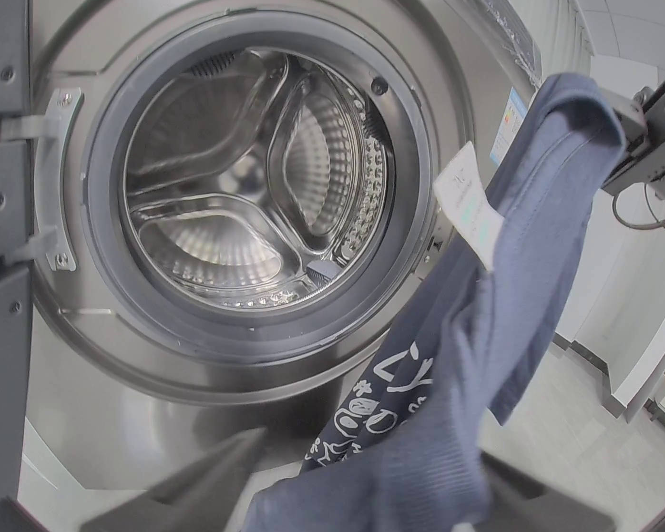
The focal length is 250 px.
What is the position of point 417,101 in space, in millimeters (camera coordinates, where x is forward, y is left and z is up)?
(212, -80, 162)

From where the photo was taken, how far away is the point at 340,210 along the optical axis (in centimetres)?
54.6

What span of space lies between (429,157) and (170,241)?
1.489 ft

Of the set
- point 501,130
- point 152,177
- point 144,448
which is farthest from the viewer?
point 152,177

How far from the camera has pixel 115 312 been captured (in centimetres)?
16.8

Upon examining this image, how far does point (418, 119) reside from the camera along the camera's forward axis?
8.72 inches

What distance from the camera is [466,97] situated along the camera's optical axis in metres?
0.23

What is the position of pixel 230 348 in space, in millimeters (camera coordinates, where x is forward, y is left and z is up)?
(236, 107, -83)

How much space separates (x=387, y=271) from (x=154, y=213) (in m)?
0.42

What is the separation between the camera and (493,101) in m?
0.25

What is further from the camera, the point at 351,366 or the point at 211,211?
the point at 211,211

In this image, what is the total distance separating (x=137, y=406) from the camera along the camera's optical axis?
0.639 ft

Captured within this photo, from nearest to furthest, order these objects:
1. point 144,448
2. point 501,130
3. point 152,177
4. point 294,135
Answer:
point 144,448 < point 501,130 < point 152,177 < point 294,135

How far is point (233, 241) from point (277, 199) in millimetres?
122

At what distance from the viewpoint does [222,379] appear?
23.8cm

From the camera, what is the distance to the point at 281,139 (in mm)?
446

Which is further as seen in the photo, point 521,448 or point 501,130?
point 521,448

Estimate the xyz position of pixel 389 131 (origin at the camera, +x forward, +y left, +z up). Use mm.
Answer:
(259, -61, 151)

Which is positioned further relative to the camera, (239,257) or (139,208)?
(239,257)

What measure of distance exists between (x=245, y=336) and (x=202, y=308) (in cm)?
6.1

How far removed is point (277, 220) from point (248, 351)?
0.32 meters

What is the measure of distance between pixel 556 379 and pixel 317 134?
171.6 centimetres

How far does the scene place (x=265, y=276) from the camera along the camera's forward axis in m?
0.55
